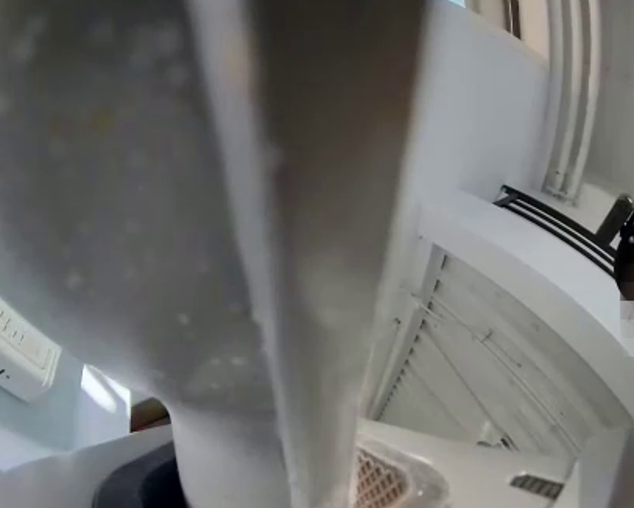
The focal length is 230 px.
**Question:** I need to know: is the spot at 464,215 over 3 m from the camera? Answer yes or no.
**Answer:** no

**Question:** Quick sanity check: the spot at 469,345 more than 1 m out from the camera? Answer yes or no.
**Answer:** yes

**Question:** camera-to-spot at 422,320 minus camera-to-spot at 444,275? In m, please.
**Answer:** 0.31 m

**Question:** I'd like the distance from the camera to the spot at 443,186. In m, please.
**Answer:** 1.49 m

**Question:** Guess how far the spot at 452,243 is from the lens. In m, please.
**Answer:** 1.34 m

